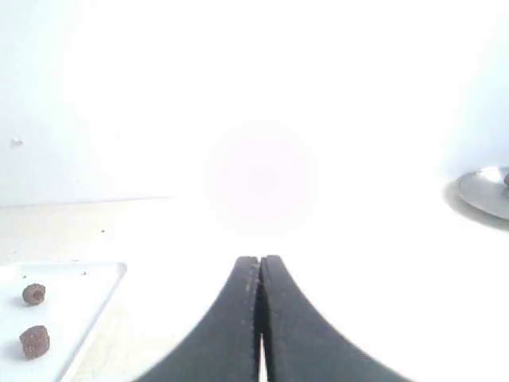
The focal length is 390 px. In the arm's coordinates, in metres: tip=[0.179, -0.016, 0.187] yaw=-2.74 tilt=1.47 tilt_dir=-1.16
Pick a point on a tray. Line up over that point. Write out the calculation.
Tray: at (88, 307)
Going straight down, the gripper lands: below the picture
Offset right in the picture ≈ -0.200 m
Offset up in the picture ≈ 0.243 m
Picture right, in the arm's axes = (cos(yaw), sin(yaw)) = (cos(-2.74), sin(-2.74)) = (-0.920, -0.391)
Picture up, in the arm's axes = (-sin(yaw), cos(yaw)) = (0.391, -0.920)
Move = offset right × picture right + offset up × picture up = -0.200 × (-0.920, -0.391) + 0.243 × (0.391, -0.920) = (0.279, -0.145) m
Goal = tip + move = (0.179, -0.016) + (0.279, -0.145) = (0.458, -0.161) m
Length of the move = √(0.279² + (-0.145)²) = 0.314 m
Lined up before moving (within 0.02 m)? 0.314 ≥ 0.02, so no
